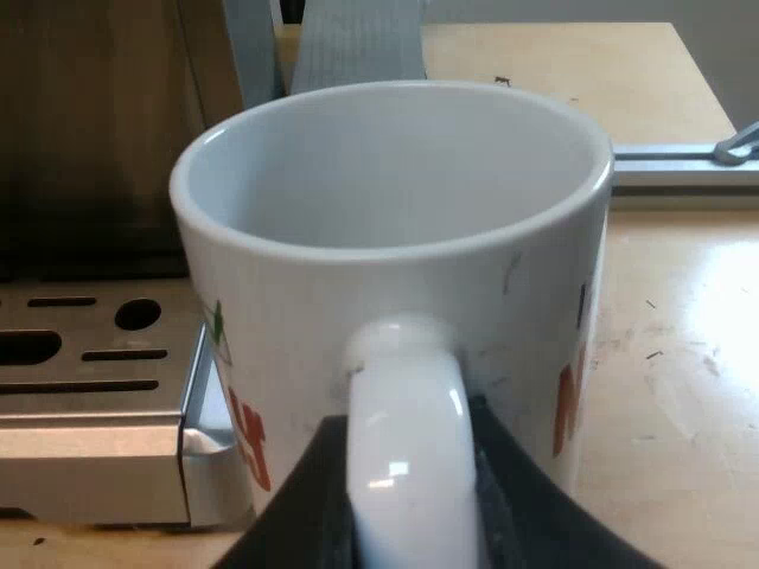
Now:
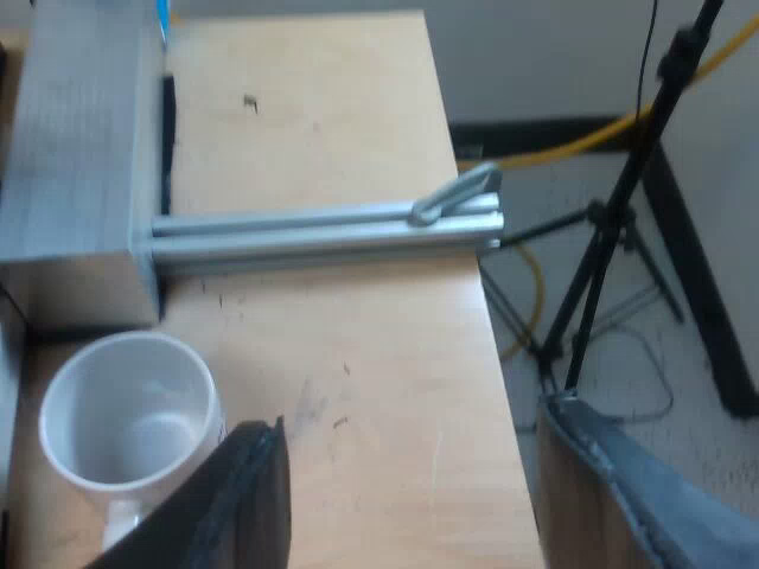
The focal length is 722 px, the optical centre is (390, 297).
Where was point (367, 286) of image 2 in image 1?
[658, 231]
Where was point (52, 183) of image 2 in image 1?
[344, 80]
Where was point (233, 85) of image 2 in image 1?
[482, 69]
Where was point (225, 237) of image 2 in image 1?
hidden
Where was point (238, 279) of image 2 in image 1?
hidden
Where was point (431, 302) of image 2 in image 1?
[740, 250]
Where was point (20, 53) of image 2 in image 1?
[276, 41]
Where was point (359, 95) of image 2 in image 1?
[616, 77]
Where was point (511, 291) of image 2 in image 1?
hidden
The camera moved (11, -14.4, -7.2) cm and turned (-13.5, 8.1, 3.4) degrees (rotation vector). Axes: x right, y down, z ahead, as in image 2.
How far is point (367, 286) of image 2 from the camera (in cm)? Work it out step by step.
In image 1: (658, 231)
Lens distortion: small
Corrected for the turn = (658, 231) rotated by (13.5, -8.1, -3.4) degrees = (548, 45)
Disparity in y = 45 - 286 = -241 px
Pixels from centre = 45 - 297 = -252 px
Depth = (focal length · move down - pixels from centre · move ahead) / disparity = (722 · (-14.4) - (-252) · (-7.2)) / (-241) = (-10396.8 - 1814.4) / (-241) = -12211.2 / (-241) = 50.7 cm
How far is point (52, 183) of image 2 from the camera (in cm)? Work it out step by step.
In image 1: (344, 80)
Lens distortion: small
Corrected for the turn = (344, 80) rotated by (13.5, -8.1, -3.4) degrees = (208, -124)
Disparity in y = -124 - 183 = -307 px
Pixels from centre = -124 - 297 = -421 px
Depth = (focal length · move down - pixels from centre · move ahead) / disparity = (722 · (-14.4) - (-421) · (-7.2)) / (-307) = (-10396.8 - 3031.2) / (-307) = -13428 / (-307) = 43.7 cm
